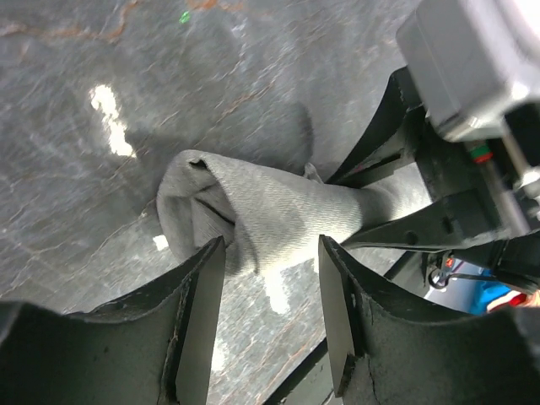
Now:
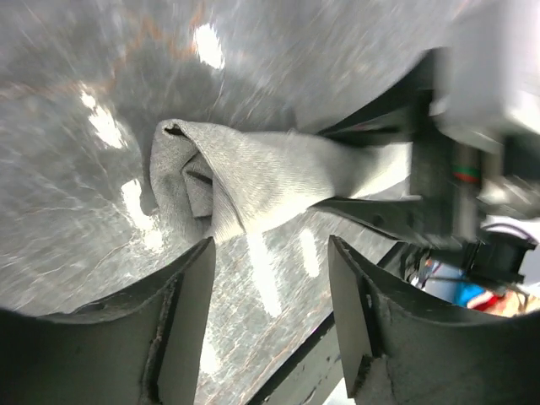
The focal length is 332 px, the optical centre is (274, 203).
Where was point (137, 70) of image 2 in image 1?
[149, 20]
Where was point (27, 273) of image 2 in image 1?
[21, 250]
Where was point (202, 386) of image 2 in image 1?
[216, 385]
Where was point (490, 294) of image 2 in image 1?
[515, 295]
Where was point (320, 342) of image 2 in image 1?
hidden
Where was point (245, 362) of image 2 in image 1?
[262, 360]
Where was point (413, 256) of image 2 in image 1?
[435, 253]
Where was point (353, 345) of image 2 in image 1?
on the gripper
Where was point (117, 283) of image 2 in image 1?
[125, 266]
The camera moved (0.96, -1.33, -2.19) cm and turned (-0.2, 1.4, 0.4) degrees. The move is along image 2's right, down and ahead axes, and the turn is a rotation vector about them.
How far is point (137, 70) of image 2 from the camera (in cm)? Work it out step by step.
Match in image 1: (149, 20)
Lens distortion: small
With the camera's turn undone = (149, 20) rotated by (0.2, -1.4, -0.4) degrees = (138, 18)
Disparity in y = 18 − 70 = -52 px
Pixels from centre = 18 − 203 = -185 px
Depth = (focal length × move down − pixels from centre × move ahead) ÷ disparity = (332 × (-1.33) − (-185) × (-2.19)) ÷ (-52) = (-441.56 − 405.15) ÷ (-52) = -846.71 ÷ (-52) = 16.3 cm
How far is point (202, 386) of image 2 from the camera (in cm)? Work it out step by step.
Match in image 1: (216, 385)
Lens distortion: small
With the camera's turn undone = (216, 385) rotated by (0.2, -1.4, -0.4) degrees = (209, 385)
Disparity in x = 209 − 202 = 7 px, too small to triangulate
Depth ≈ 25.6 cm
